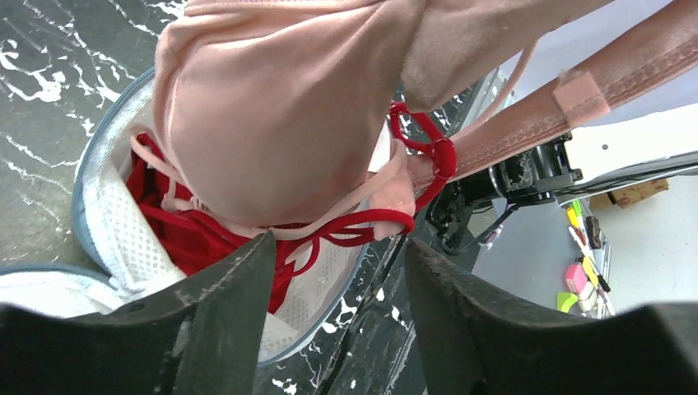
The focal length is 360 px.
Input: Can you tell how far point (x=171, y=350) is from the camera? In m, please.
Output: Somewhere near 0.061 meters.
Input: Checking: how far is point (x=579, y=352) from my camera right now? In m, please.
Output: Depth: 0.042 meters.
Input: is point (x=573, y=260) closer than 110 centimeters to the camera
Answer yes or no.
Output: Yes
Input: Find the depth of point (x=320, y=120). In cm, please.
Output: Estimated at 10.2 centimeters.
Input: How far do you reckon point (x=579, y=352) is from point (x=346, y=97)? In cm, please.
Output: Around 7.5 centimeters.
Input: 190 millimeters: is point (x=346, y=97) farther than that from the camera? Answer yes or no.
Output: No
